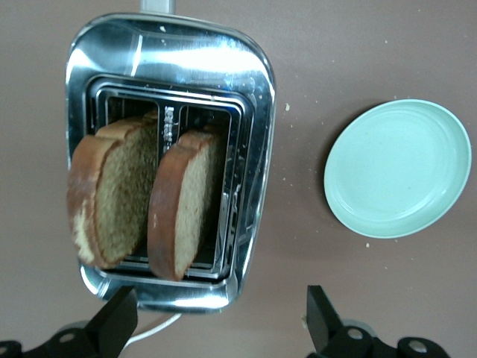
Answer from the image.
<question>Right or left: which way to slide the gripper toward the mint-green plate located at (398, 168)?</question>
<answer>right</answer>
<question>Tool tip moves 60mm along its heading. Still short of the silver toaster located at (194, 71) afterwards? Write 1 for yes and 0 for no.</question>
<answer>0</answer>
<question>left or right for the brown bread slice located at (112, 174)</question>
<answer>left</answer>
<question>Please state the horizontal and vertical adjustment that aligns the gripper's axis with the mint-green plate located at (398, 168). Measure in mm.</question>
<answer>right: 232 and up: 61</answer>
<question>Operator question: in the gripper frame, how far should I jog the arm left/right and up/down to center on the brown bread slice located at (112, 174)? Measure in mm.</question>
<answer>left: 74 and up: 65</answer>
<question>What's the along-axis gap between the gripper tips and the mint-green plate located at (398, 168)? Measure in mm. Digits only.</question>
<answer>249</answer>
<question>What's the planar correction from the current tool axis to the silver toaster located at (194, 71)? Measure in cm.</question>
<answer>left: 2.1 and up: 13.4</answer>
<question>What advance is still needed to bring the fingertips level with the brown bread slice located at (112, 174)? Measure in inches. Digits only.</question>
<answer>1.2</answer>
